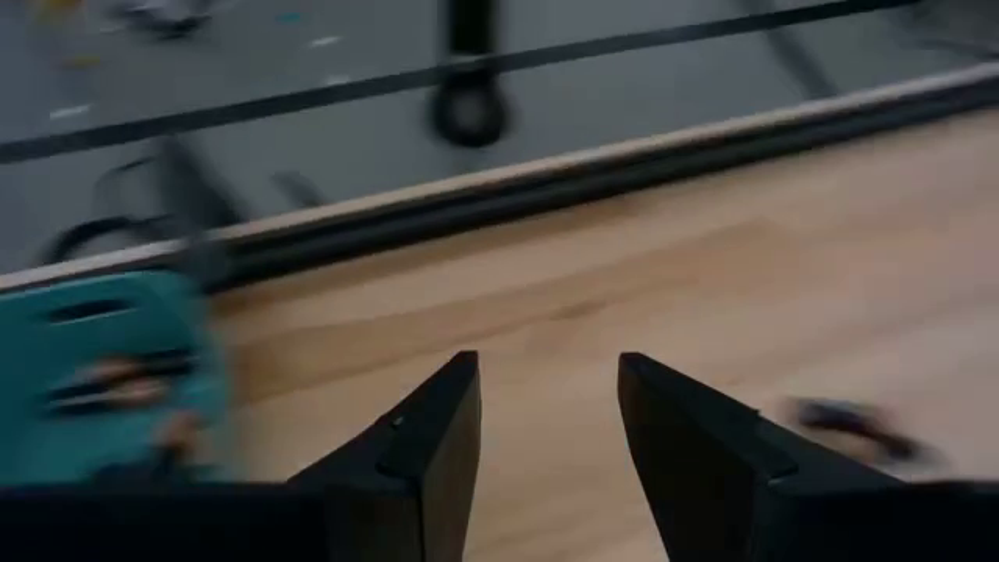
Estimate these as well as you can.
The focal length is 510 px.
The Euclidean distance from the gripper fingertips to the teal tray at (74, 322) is 23.1 cm.
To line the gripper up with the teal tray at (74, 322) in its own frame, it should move 20.1 cm left and 3.6 cm down.
